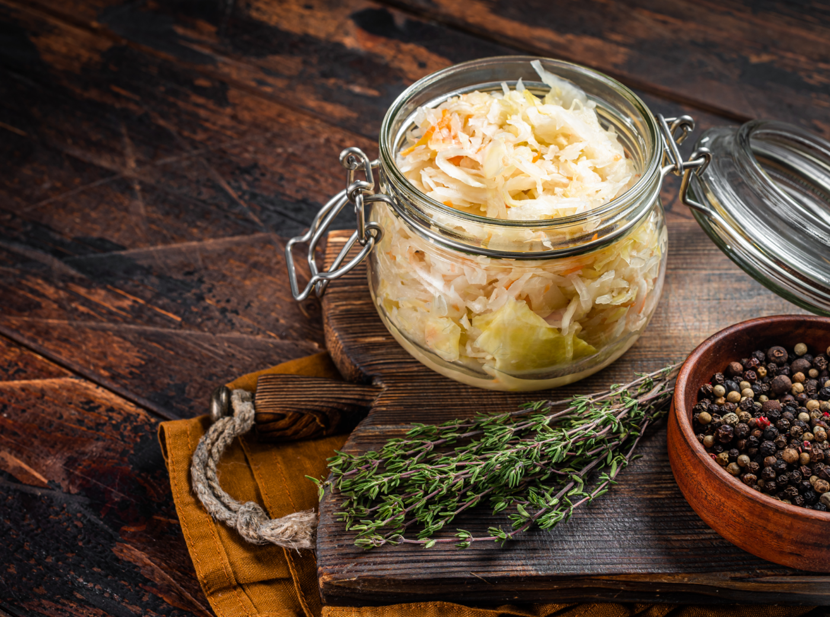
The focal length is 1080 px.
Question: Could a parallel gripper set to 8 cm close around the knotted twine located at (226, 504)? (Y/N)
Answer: Y.

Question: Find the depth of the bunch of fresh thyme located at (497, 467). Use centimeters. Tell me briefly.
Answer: Somewhere near 36.7 cm.

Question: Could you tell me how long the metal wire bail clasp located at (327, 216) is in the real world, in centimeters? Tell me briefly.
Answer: 5.7 cm end to end.

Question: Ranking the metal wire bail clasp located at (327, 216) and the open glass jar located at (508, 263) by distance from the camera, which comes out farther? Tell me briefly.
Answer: The metal wire bail clasp is further.

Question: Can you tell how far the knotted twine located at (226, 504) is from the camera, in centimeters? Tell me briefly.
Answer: Estimated at 39.3 cm.

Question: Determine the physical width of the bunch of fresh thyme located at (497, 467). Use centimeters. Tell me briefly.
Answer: Something like 4.2 cm.

